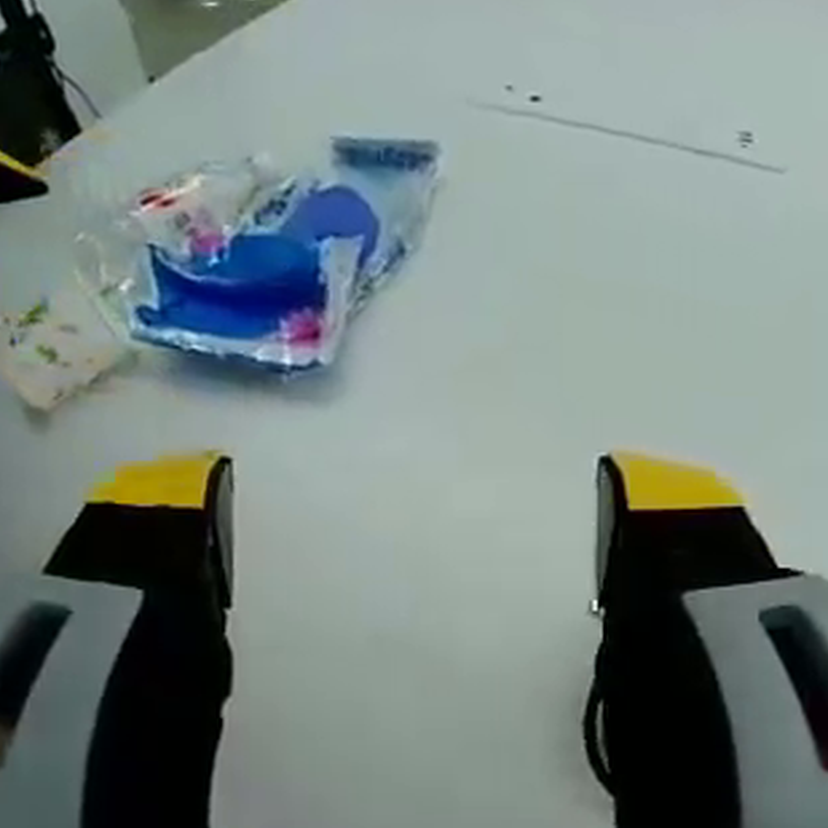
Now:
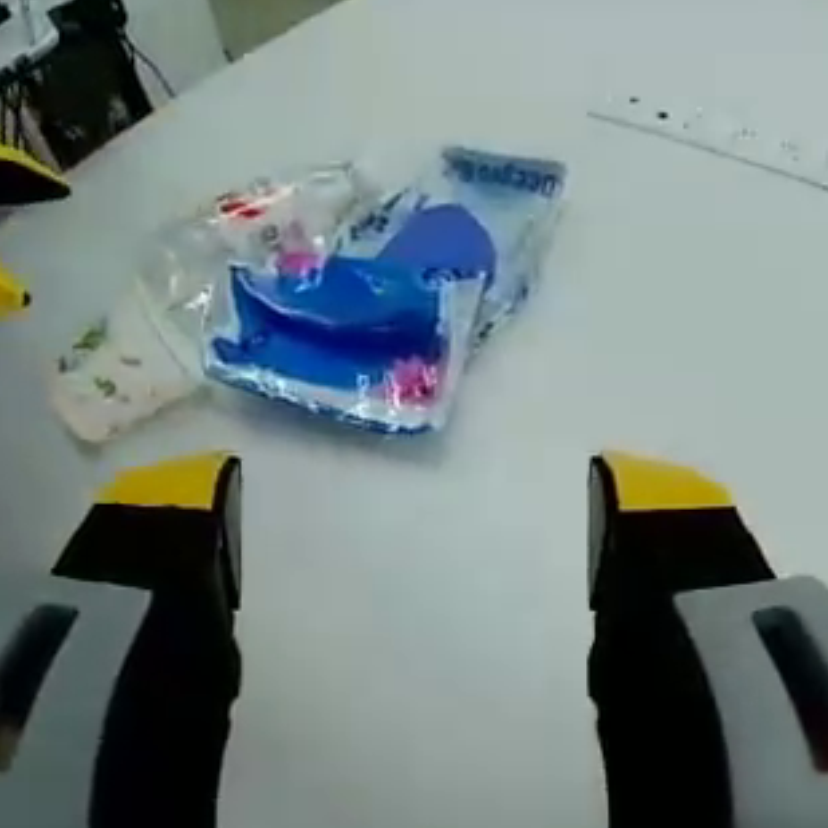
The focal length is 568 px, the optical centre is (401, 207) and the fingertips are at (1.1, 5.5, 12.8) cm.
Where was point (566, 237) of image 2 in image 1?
[443, 206]
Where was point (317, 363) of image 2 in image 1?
[224, 319]
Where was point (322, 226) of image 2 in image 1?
[229, 215]
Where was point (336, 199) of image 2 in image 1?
[240, 190]
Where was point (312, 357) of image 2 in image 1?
[220, 315]
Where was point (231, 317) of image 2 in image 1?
[152, 288]
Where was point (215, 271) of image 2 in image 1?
[137, 253]
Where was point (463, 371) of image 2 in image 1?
[348, 319]
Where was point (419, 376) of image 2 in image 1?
[309, 323]
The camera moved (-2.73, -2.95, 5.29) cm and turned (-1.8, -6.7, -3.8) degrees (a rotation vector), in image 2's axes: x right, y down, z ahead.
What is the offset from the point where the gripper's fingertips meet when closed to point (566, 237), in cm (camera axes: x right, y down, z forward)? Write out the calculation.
Match in image 1: (443, 206)
Lens distortion: too large to triangulate
Estimated depth: about 35.6 cm
Right of the camera: about 10.7 cm
Down from the camera: about 1.9 cm
From the fingertips = (right, down, depth) - fingertips = (10.7, 1.9, 35.6) - (1.1, 5.5, 12.8) = (9.6, -3.6, 22.8) cm
If I closed now, would that point be between the fingertips? no
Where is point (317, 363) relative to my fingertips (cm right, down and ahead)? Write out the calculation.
Match in image 1: (224, 319)
Lens distortion: small
Without the rotation = (224, 319) rotated by (1.8, 6.7, 3.8) degrees = (289, 288)
Shift in y = 288 - 363 = -75 px
Pixels from centre = 288 - 207 = 81 px
Depth = (focal length * move down - pixels from centre * move ahead) / shift = (568 * (-2.95) - 81 * 5.29) / (-75) = (-1675.6 - 428.49) / (-75) = -2104.09 / (-75) = 28.1 cm
Right of the camera: about -4.3 cm
Down from the camera: about 8.0 cm
From the fingertips = (right, down, depth) - fingertips = (-4.3, 8.0, 28.1) - (1.1, 5.5, 12.8) = (-5.4, 2.5, 15.3) cm
If I closed now, would that point be between the fingertips? no
